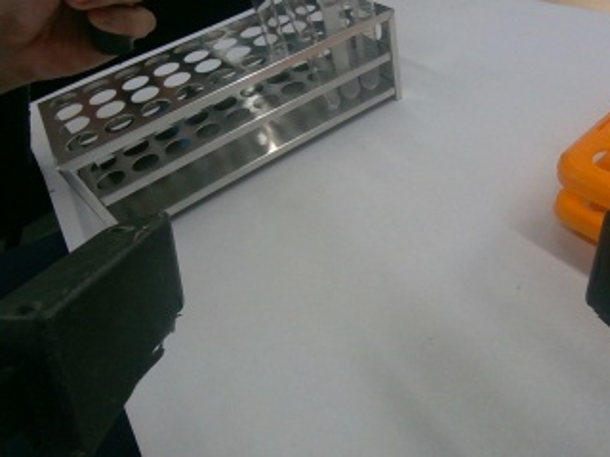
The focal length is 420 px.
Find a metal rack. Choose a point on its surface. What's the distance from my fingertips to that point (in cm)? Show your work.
Where the fingertips would meet: at (386, 252), depth: about 11.2 cm
Metal rack: at (237, 88), depth: about 26.6 cm
Ahead = object depth - fingertip depth = 26.6 - 11.2 = 15.4 cm
Right of the fingertips: about -8.4 cm
Down from the fingertips: about -9.6 cm
Total distance = sqrt(ahead^2 + right^2 + down^2) = sqrt(15.4^2 + (-8.4)^2 + (-9.6)^2) = 20.0 cm
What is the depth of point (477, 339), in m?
0.197
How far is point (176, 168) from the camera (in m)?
0.272
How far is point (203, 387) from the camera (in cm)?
20.5
